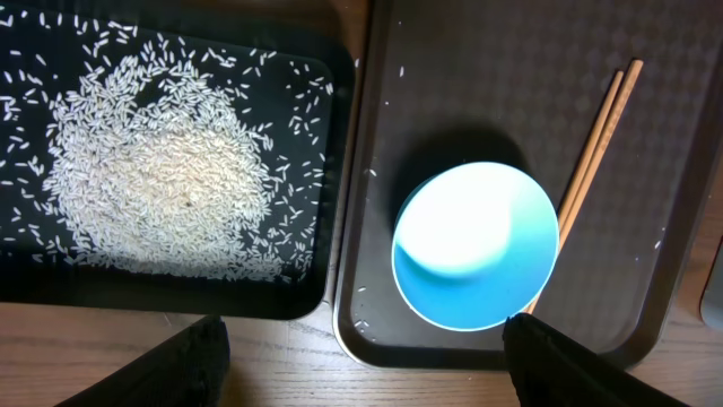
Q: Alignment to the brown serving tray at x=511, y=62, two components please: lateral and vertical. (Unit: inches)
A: right by 4.4 inches; up by 1.8 inches
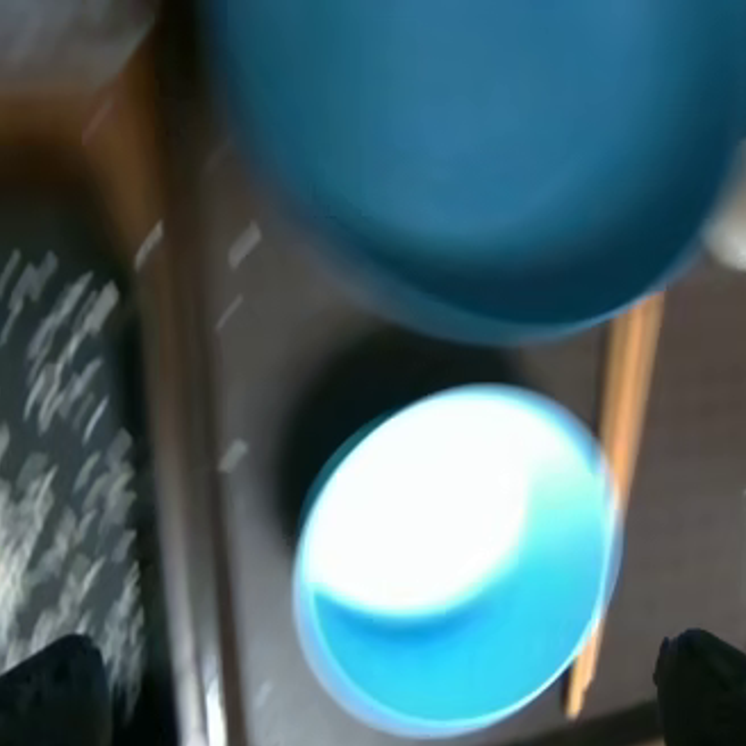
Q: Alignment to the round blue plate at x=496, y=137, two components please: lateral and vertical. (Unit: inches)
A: right by 1.8 inches; up by 1.6 inches
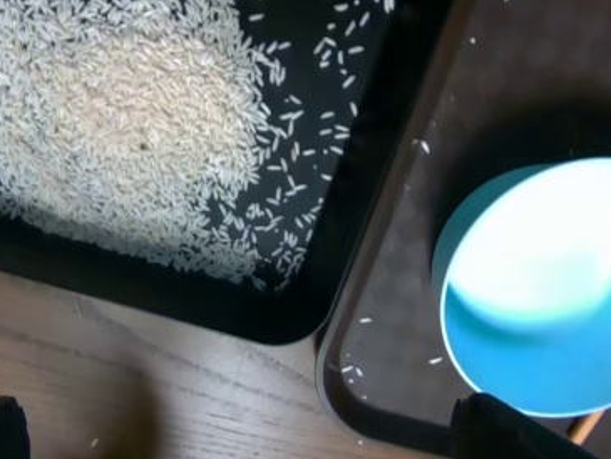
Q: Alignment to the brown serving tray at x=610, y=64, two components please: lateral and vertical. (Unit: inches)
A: right by 6.8 inches; up by 1.3 inches
